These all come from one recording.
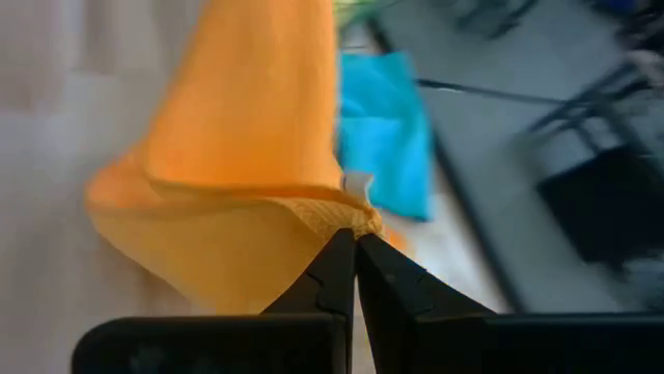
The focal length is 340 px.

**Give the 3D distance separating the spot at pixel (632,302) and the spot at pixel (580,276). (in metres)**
0.53

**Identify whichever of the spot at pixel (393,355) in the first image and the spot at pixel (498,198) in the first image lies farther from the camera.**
spot at pixel (498,198) in the first image

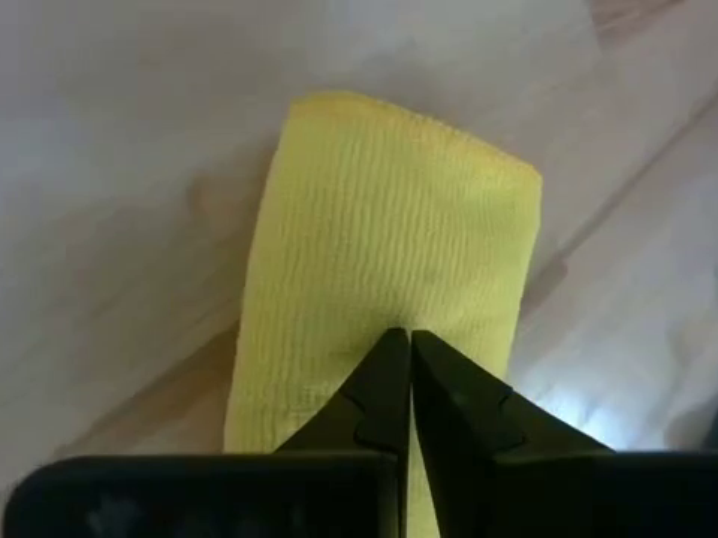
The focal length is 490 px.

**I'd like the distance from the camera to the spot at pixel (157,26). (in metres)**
0.12

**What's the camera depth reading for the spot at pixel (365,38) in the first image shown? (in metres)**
0.58

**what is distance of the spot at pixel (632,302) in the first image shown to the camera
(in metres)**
2.34

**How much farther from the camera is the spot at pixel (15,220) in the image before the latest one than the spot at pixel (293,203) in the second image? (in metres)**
0.14

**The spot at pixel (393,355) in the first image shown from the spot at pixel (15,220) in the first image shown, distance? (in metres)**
0.29

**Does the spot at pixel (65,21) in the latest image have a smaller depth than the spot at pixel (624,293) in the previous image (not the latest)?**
yes

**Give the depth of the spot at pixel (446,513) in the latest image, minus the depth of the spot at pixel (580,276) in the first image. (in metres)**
-2.12

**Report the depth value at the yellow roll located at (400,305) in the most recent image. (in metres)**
0.10

